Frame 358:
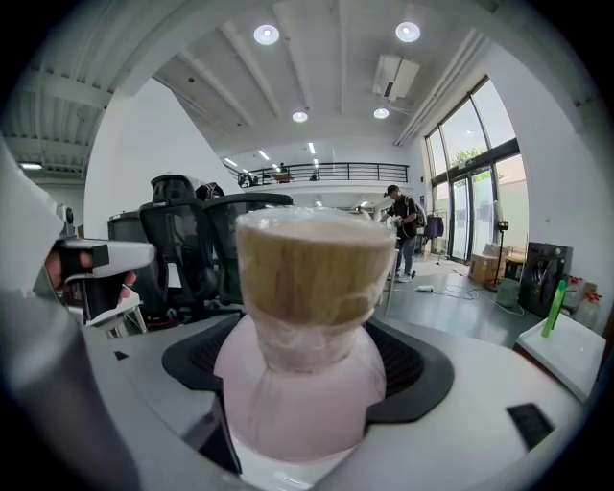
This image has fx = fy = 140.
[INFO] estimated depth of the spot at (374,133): 4.3 m
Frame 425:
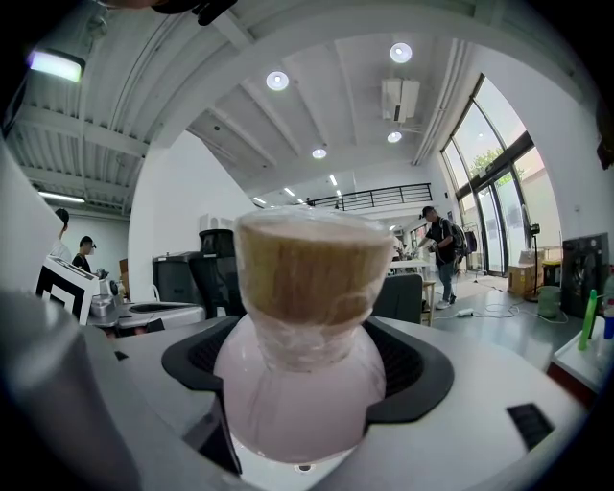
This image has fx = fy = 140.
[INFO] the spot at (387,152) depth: 4.6 m
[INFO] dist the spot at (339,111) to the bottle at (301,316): 5.4 m
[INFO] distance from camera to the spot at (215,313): 0.8 m
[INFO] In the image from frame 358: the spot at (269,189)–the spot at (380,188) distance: 4.3 m
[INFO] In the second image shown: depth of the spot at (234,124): 3.4 m
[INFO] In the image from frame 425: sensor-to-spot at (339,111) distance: 3.4 m
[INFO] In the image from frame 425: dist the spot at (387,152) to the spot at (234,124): 5.4 m
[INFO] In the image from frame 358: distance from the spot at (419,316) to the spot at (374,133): 6.0 m
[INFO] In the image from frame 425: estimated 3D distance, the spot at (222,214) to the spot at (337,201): 4.3 m
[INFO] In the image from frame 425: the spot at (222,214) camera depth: 2.7 m
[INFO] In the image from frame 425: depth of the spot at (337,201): 5.6 m
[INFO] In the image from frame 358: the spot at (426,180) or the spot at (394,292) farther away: the spot at (426,180)
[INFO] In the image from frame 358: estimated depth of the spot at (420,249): 4.0 m
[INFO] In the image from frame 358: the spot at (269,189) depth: 5.5 m
